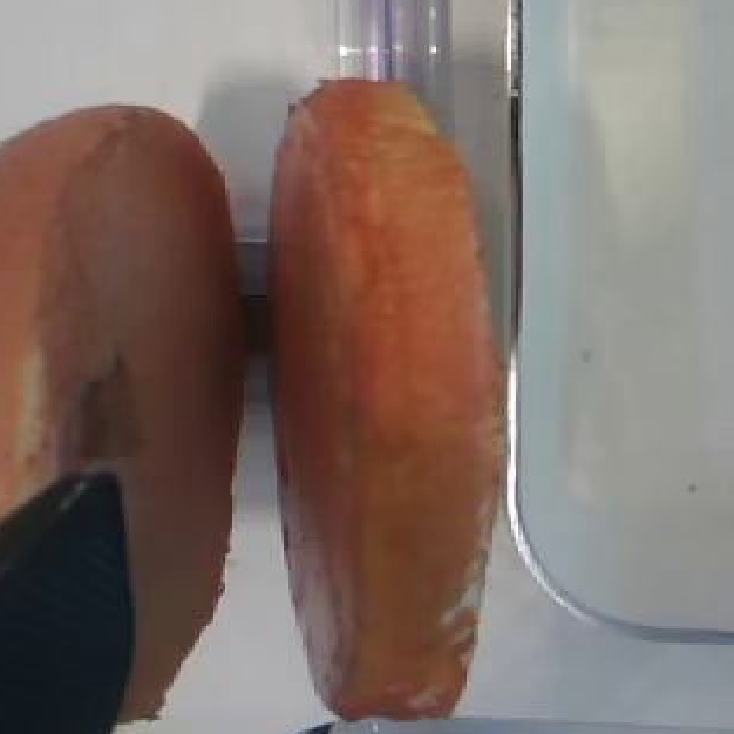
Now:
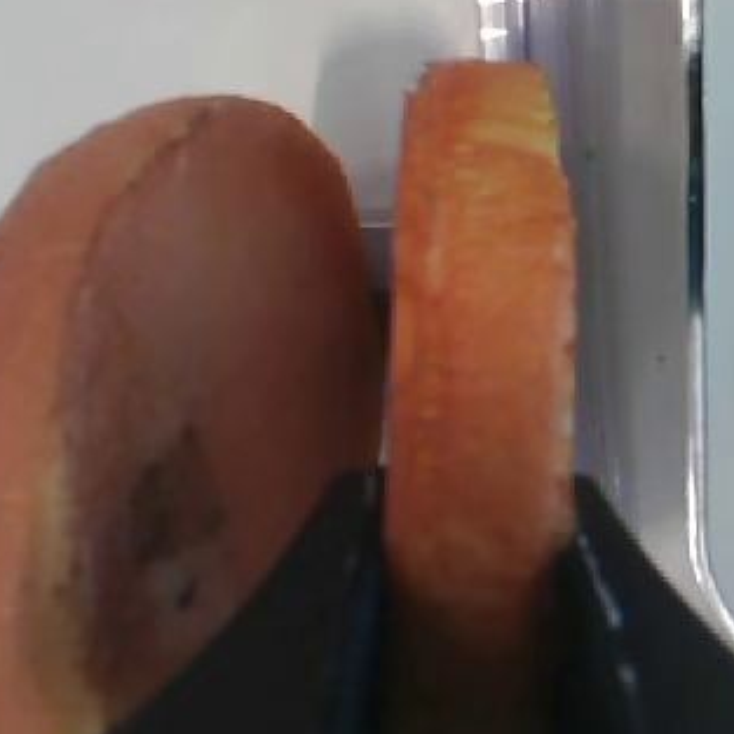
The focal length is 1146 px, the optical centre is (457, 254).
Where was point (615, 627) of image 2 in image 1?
on the gripper
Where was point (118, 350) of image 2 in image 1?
[77, 282]
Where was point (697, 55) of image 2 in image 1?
[517, 99]
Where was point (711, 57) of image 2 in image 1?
[527, 101]
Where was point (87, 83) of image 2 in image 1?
out of view
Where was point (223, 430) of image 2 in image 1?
[142, 368]
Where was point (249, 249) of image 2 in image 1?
[163, 229]
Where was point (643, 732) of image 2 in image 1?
on the gripper
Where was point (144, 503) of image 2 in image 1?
[89, 407]
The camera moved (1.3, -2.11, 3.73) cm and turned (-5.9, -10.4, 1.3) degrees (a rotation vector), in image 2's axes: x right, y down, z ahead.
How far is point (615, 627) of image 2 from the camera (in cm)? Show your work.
In image 1: it moves with the camera, so can't triangulate
Estimated depth ≈ 8.6 cm
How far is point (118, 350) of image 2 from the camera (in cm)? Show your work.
In image 1: (77, 282)
Lens distortion: small
Without the rotation = (77, 282) rotated by (5.9, 10.4, -1.3) degrees = (296, 171)
Disparity in y = 171 - 350 = -179 px
Pixels from centre = 171 - 254 = -83 px
Depth = (focal length × move down - pixels from centre × move ahead) / disparity = (1146 × (-2.11) - (-83) × 3.73) / (-179) = (-2418.06 - (-309.59)) / (-179) = -2108.47 / (-179) = 11.8 cm
